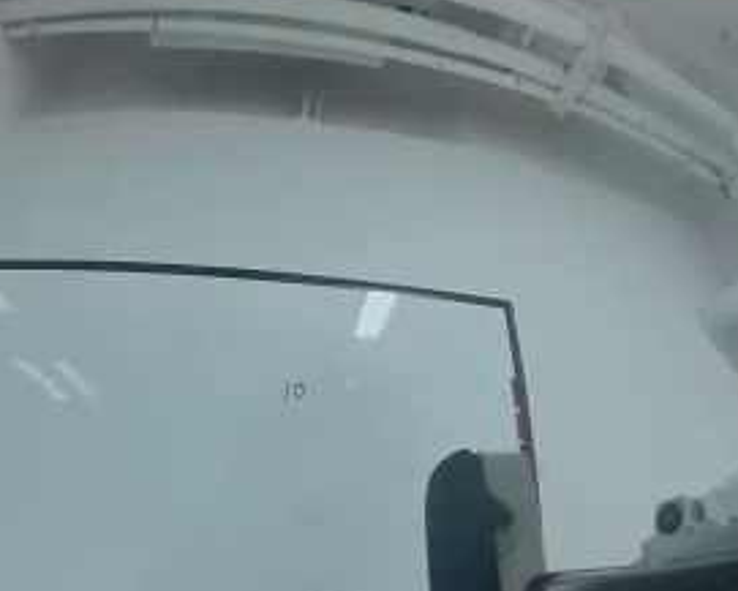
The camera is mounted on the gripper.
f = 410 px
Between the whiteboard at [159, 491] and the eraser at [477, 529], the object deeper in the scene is the whiteboard.
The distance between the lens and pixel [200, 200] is 1.23 meters.
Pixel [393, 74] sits 1.84 meters from the camera.
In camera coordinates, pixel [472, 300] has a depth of 0.83 meters.
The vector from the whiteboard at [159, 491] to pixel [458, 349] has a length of 0.57 meters.
